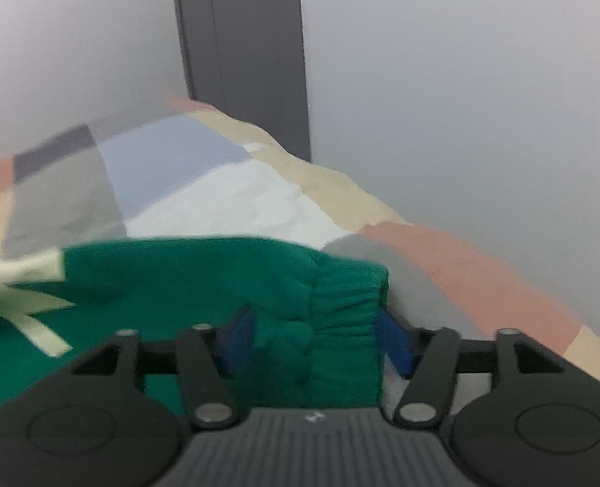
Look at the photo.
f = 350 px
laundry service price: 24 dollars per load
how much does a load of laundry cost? 24 dollars
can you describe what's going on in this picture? a black gripper is reaching toward a green piece of clothing with a ribbed edge and some cream detailing. it's lying on bedding with blocks of grey, blue, white, tan and salmon, with pale walls and a dark grey panel behind.
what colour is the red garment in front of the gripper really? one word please green
Tell me which of the grey door seen at [246, 47] and the spot at pixel [491, 218] sits nearer to the lens. the spot at pixel [491, 218]
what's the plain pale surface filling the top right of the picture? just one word wall
